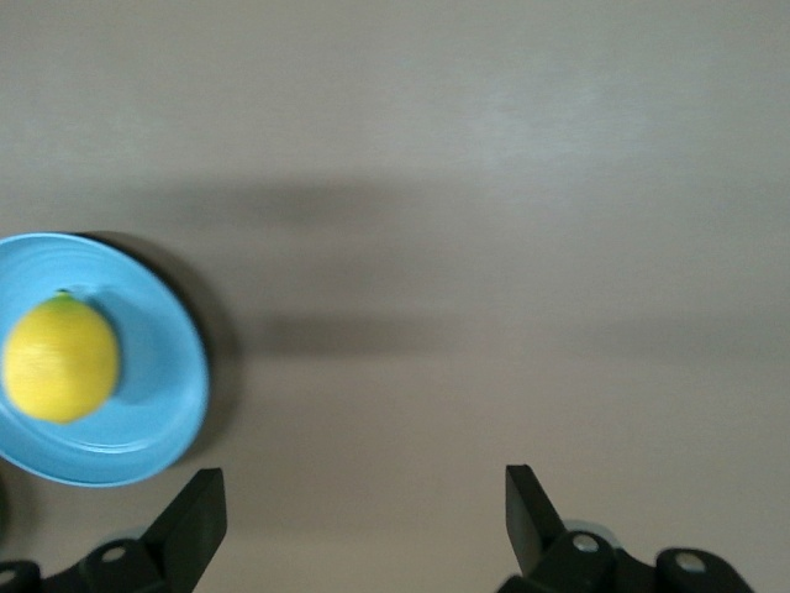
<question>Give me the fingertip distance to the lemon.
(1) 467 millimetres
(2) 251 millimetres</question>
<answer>(2)</answer>
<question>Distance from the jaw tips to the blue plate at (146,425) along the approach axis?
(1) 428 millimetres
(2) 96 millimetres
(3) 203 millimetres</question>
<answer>(3)</answer>
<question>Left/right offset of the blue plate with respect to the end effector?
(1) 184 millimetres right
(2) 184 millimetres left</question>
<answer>(2)</answer>
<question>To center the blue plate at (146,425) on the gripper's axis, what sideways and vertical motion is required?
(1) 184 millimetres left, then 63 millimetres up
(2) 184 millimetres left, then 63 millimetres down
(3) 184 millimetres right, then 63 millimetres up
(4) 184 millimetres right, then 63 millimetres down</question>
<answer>(2)</answer>
